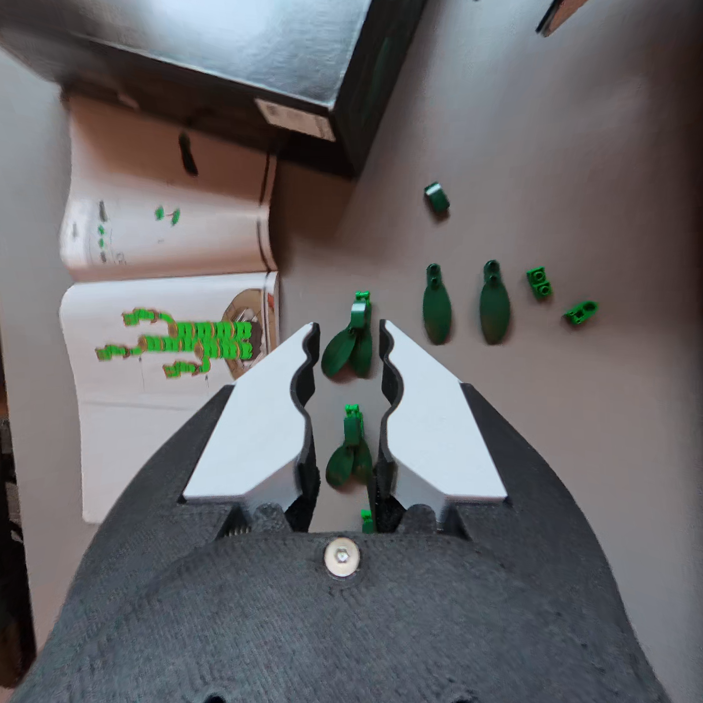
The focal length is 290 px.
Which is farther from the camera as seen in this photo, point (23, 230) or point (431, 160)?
point (23, 230)

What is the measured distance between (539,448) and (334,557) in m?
0.165

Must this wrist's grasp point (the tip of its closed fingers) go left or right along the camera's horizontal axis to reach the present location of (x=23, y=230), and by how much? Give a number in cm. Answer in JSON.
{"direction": "left", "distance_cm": 27.2}

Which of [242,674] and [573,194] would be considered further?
[573,194]

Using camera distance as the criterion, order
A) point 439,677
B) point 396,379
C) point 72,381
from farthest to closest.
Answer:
point 72,381
point 396,379
point 439,677

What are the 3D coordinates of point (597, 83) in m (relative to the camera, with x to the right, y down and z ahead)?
(0.131, -0.143, 0.157)

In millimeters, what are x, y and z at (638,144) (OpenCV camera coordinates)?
(150, -108, 154)

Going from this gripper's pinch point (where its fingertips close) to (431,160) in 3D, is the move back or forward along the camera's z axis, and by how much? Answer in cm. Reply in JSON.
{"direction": "forward", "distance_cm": 2.4}

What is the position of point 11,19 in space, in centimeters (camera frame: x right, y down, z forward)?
(-18.2, -17.7, 15.7)

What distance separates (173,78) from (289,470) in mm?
203

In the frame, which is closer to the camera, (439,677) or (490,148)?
(439,677)

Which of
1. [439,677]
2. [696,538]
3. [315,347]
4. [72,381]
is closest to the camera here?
[439,677]

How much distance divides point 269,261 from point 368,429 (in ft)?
0.423

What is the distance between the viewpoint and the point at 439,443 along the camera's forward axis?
7.4 cm

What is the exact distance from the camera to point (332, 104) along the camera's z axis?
12.7cm

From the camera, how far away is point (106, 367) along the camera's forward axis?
228 millimetres

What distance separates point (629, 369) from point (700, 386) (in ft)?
0.106

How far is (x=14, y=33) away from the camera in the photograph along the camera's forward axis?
0.168 metres

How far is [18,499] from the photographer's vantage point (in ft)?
0.887

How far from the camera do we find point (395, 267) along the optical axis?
184 mm

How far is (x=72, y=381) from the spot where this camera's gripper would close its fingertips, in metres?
0.249

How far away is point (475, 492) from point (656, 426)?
167 mm

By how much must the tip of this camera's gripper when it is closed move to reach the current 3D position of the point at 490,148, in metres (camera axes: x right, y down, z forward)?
(0.080, -0.102, 0.017)

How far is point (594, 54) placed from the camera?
6.17 inches

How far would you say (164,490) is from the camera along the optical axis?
6.5 cm

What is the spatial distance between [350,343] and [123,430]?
198mm

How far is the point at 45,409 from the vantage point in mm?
250
